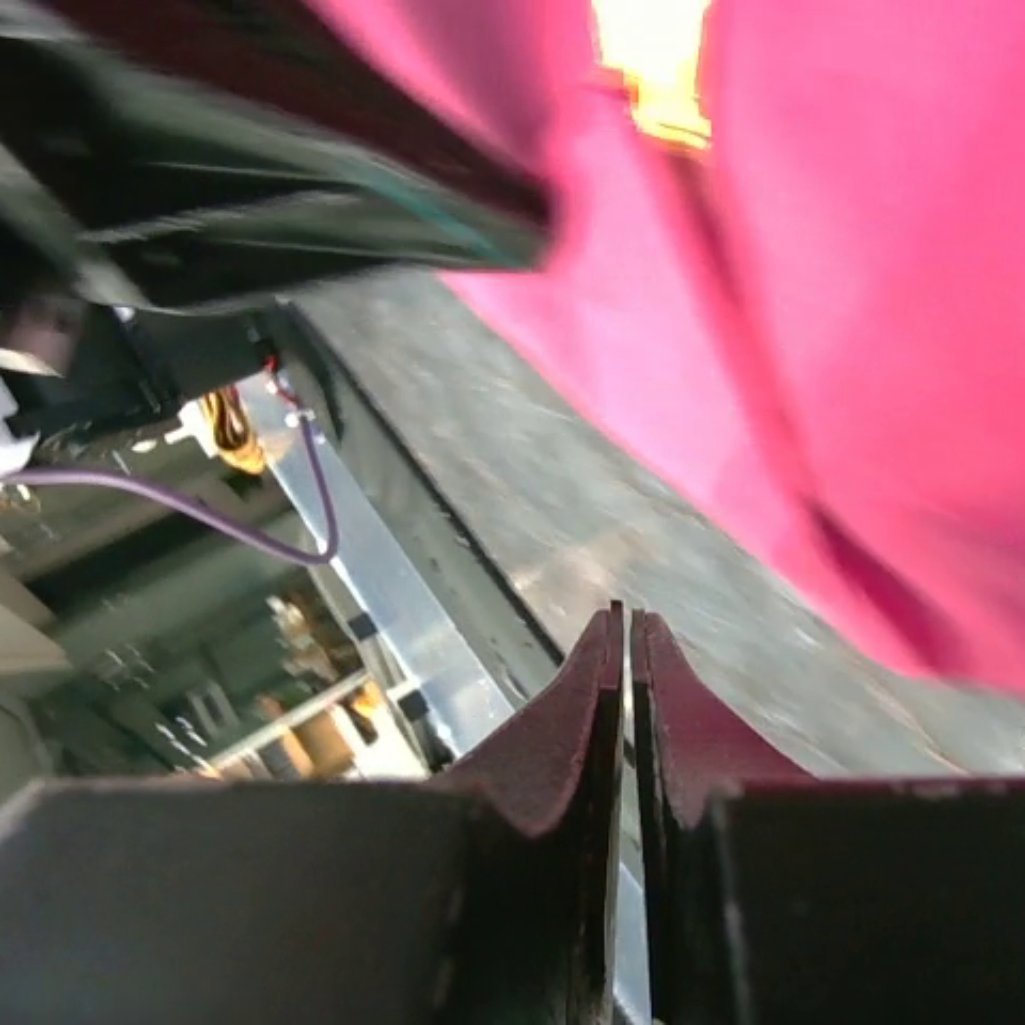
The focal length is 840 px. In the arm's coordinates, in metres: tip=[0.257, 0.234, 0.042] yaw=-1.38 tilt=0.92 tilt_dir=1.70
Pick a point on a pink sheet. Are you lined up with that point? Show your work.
Pink sheet: at (968, 329)
Spot straight below the gripper: (751, 552)
Gap right in the image: about 0.026 m
Gap up in the image: about 0.063 m
Image right, in the arm's axes = (cos(yaw), sin(yaw)) = (cos(-1.38), sin(-1.38)) = (0.190, -0.982)
Image up, in the arm's axes = (-sin(yaw), cos(yaw)) = (0.982, 0.190)
Move = gap right * image right + gap up * image up = 0.026 * (0.190, -0.982) + 0.063 * (0.982, 0.190) = (0.067, -0.014) m
Target = tip + move = (0.257, 0.234) + (0.067, -0.014) = (0.324, 0.220) m
Distance to move = sqrt(0.067^2 + (-0.014)^2) = 0.068 m
Lined up (within 0.02 m)? 0.068 >= 0.02, so no
